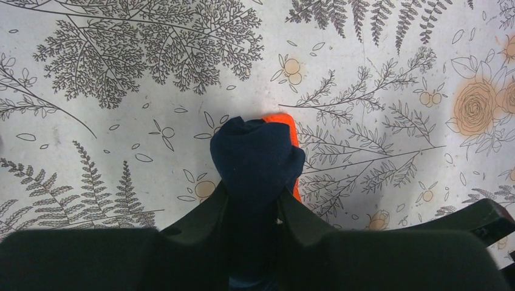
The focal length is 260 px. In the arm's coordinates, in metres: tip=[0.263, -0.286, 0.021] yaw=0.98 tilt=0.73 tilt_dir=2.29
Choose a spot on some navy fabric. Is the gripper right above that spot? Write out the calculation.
Navy fabric: at (258, 160)
Where the gripper would land: (255, 181)
Error right in the image ≈ -0.007 m
Error up in the image ≈ 0.019 m
Image right, in the arm's axes = (cos(yaw), sin(yaw)) = (cos(0.98), sin(0.98)) = (0.557, 0.830)
Image up, in the arm's axes = (-sin(yaw), cos(yaw)) = (-0.830, 0.557)
Move = error right * image right + error up * image up = -0.007 * (0.557, 0.830) + 0.019 * (-0.830, 0.557) = (-0.020, 0.005) m
Goal = tip + move = (0.263, -0.286) + (-0.020, 0.005) = (0.243, -0.281) m
Distance to move = sqrt((-0.020)^2 + 0.005^2) = 0.021 m
Lined up (within 0.02 m)? 0.021 >= 0.02, so no
